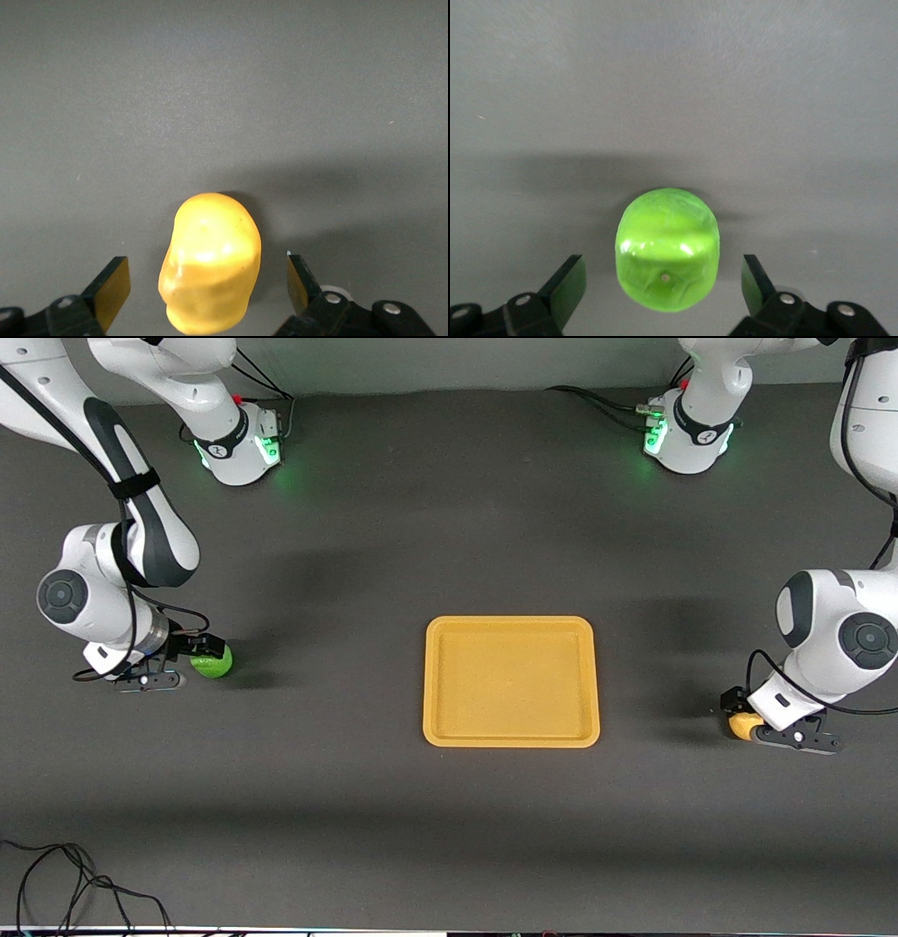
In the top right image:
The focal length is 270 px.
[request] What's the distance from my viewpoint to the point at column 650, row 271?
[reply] Roughly 155 mm from the viewpoint.
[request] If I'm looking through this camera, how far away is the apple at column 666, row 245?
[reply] Looks like 155 mm.
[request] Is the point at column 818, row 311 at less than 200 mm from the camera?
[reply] yep
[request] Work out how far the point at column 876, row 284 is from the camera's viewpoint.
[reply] About 227 mm.
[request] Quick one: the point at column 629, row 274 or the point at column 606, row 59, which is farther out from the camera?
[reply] I think the point at column 606, row 59.
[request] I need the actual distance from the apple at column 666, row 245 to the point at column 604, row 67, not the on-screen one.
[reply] Best guess: 128 mm.
